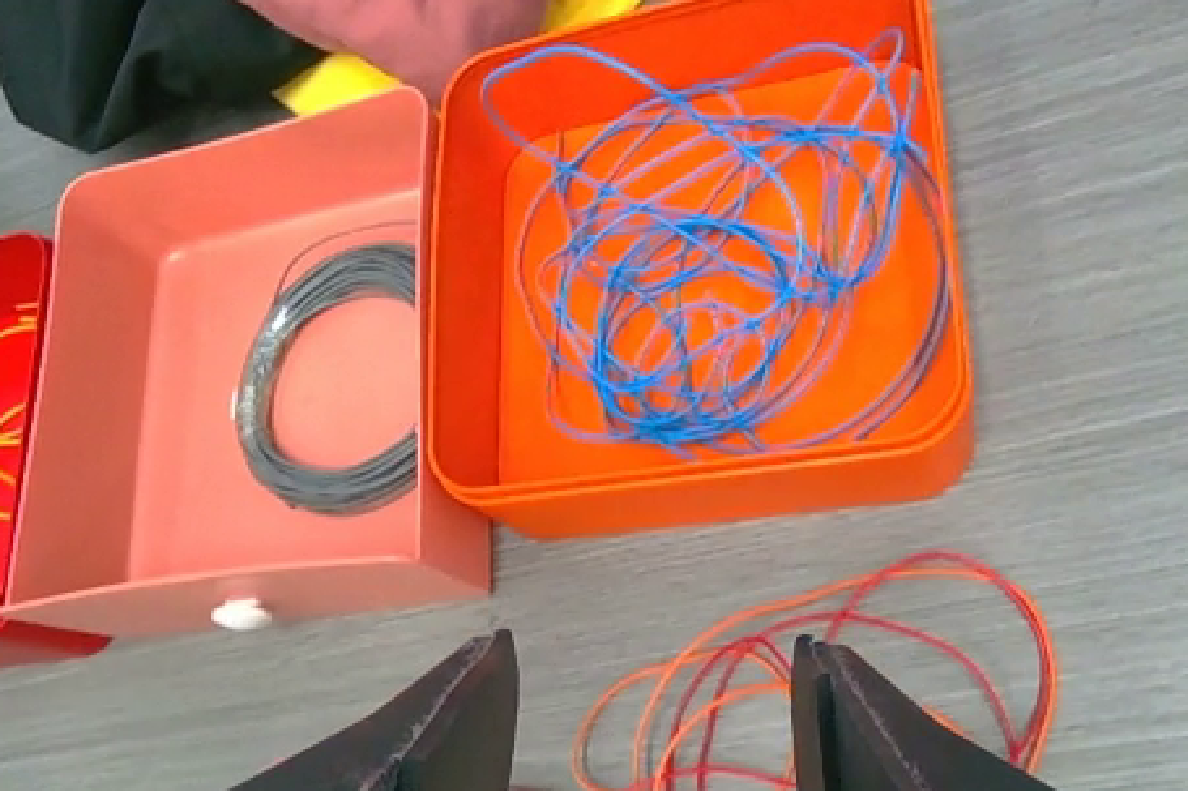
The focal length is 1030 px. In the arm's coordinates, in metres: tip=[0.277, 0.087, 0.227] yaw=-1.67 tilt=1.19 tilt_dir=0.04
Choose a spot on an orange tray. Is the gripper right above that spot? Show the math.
Orange tray: at (500, 455)
Spot straight below the gripper: (869, 776)
Offset right in the picture ≈ -0.140 m
Offset up in the picture ≈ 0.127 m
Picture right, in the arm's axes = (cos(yaw), sin(yaw)) = (cos(-1.67), sin(-1.67)) = (-0.099, -0.995)
Picture up, in the arm's axes = (-sin(yaw), cos(yaw)) = (0.995, -0.099)
Move = offset right × picture right + offset up × picture up = -0.140 × (-0.099, -0.995) + 0.127 × (0.995, -0.099) = (0.140, 0.127) m
New position = tip + move = (0.277, 0.087) + (0.140, 0.127) = (0.417, 0.214) m
Length of the move = √(0.140² + 0.127²) = 0.189 m
Lined up (within 0.02 m)? 0.189 ≥ 0.02, so no
